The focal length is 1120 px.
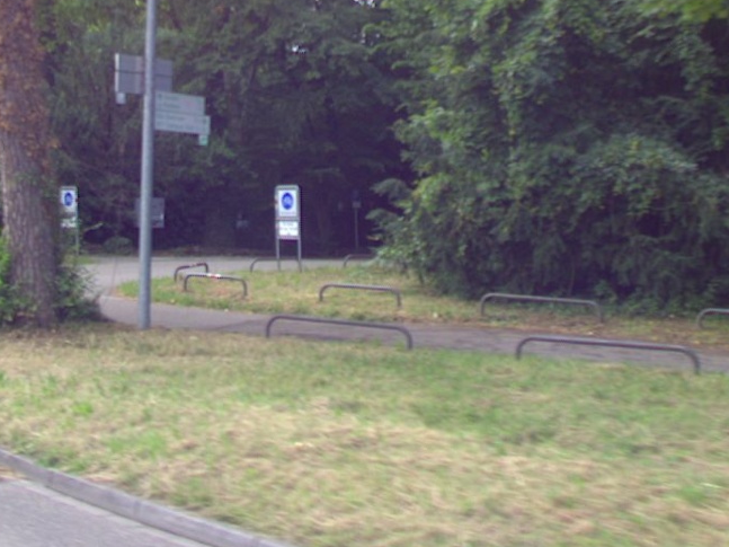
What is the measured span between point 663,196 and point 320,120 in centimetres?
2130

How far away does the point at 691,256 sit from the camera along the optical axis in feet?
58.3

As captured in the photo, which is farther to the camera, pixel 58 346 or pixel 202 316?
pixel 202 316

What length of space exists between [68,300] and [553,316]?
7.75m

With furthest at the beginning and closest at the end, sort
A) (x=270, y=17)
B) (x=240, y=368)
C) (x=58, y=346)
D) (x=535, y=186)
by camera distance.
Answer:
(x=270, y=17)
(x=535, y=186)
(x=58, y=346)
(x=240, y=368)

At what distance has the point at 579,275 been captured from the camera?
793 inches

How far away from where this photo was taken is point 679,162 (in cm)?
1746

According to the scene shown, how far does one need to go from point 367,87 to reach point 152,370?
27613mm

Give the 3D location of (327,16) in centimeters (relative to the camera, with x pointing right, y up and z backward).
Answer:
(-132, 863, -3851)

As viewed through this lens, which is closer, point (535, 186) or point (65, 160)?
point (65, 160)

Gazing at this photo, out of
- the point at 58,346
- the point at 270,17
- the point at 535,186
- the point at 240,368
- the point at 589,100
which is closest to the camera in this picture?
the point at 240,368

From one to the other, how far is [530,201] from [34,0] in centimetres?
831

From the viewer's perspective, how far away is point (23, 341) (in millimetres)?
13723

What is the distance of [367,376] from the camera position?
35.6ft

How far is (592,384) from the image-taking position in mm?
10901

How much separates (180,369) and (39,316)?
4.32m

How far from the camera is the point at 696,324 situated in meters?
17.2

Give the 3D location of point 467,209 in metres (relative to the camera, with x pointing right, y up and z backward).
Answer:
(1.64, 1.04, -18.77)

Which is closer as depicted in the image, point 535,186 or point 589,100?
point 535,186

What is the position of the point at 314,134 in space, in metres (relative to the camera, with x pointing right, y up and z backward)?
(-1.75, 4.64, -38.40)

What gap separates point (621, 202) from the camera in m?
19.4

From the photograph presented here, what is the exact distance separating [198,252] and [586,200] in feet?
71.3

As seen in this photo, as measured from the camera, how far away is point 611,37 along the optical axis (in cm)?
1913
